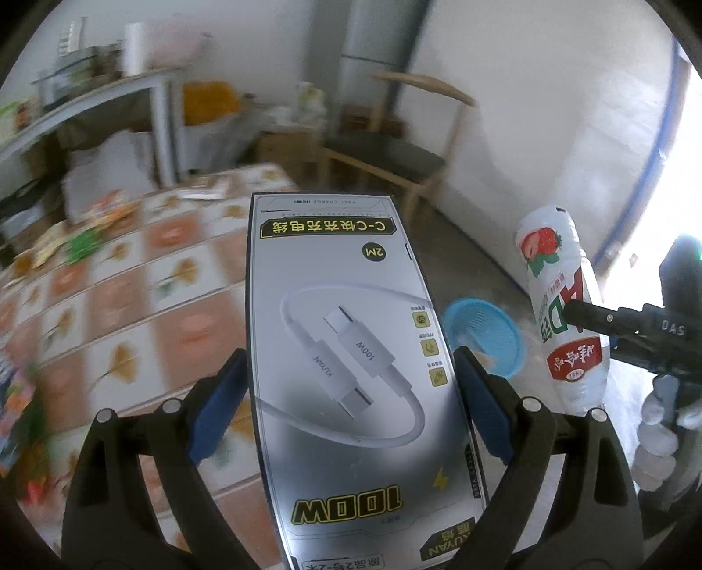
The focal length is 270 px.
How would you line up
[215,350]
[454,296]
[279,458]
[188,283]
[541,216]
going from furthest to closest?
[454,296], [188,283], [215,350], [541,216], [279,458]

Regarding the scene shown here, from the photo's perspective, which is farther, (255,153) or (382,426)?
(255,153)

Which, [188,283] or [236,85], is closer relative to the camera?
[188,283]

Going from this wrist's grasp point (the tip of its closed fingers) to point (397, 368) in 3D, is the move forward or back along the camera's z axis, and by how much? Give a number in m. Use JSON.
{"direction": "back", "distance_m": 0.035}

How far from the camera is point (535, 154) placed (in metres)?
0.89

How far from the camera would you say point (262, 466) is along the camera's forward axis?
2.74 inches

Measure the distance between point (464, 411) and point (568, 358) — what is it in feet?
0.46

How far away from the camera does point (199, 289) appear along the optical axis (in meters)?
0.27

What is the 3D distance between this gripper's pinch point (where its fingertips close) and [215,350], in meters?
0.16

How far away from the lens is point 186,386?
19.3 cm

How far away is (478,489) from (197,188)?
498 millimetres

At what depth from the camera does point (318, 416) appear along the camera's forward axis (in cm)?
8.2

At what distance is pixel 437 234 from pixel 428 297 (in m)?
1.30

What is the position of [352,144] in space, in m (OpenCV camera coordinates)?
(-0.004, -0.483, 0.888)

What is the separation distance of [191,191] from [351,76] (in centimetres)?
149.2

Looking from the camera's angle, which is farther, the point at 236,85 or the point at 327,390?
the point at 236,85

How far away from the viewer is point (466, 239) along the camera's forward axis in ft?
4.44

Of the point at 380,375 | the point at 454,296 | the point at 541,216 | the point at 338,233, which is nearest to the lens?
the point at 380,375

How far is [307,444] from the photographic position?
7.6 cm

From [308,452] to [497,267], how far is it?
1.37 m

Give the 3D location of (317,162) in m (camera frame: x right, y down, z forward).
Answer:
(-0.239, -0.790, 1.705)

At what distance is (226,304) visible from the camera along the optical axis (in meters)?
0.27

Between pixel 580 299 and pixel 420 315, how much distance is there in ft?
0.50

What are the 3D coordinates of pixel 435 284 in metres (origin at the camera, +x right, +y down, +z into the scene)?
(0.332, 0.021, 1.060)

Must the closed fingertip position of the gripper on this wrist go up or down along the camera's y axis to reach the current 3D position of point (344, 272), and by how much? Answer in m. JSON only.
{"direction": "up", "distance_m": 0.038}

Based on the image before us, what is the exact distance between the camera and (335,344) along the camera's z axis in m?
0.10

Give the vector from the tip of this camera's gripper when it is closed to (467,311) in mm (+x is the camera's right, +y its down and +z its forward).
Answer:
(335, 59, 603)
